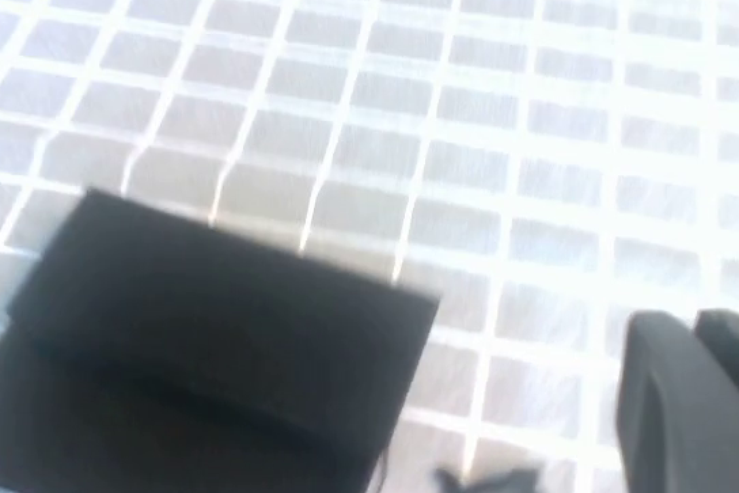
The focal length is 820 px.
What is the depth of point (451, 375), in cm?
37.7
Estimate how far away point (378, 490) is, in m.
0.348
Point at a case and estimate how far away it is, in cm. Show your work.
Location: (207, 357)
Endpoints: (0, 339), (386, 459)
Size in the image = √((386 - 0)² + (459 - 339)²) = 404 px
Actual size ≈ 16.7 cm
Depth = focal length × actual size / size in the image = 820 × 16.7 / 404 = 33.9 cm
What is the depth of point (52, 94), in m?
0.467
